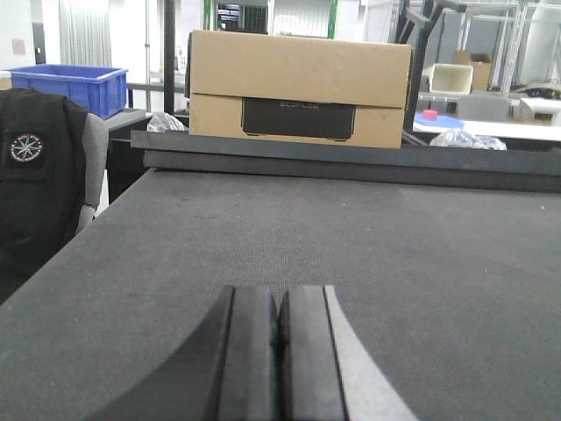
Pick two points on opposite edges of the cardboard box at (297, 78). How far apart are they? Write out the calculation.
Actual size: about 21.7 cm
Endpoints: (293, 141), (300, 37)
Apparent size = sqrt((300 - 293)^2 + (141 - 37)^2) = 104 px
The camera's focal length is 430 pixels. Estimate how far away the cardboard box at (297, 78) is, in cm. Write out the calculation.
Distance from the camera = focal length * actual size / apparent size = 430 * 21.7 / 104 = 89.7 cm
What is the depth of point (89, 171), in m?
1.117
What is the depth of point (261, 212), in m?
0.718
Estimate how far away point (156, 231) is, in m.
0.624
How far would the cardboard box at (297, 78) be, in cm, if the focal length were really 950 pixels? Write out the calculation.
Distance from the camera = focal length * actual size / apparent size = 950 * 21.7 / 104 = 198.2 cm
